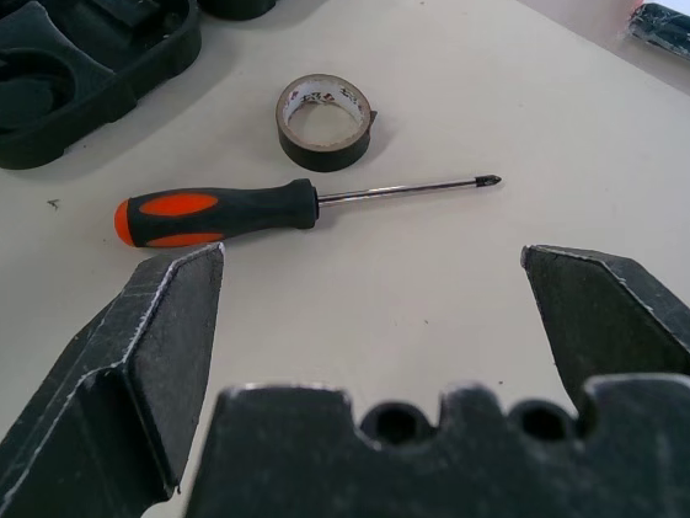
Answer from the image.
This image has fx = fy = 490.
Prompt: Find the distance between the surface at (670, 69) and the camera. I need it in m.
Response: 0.283 m

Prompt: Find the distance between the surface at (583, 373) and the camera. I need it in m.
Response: 0.082 m

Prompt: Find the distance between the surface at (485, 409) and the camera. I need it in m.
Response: 0.058 m

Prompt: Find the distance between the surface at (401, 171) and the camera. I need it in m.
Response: 0.246 m

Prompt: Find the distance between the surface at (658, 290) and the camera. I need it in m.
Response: 0.070 m

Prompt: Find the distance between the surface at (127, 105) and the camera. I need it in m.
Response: 0.258 m

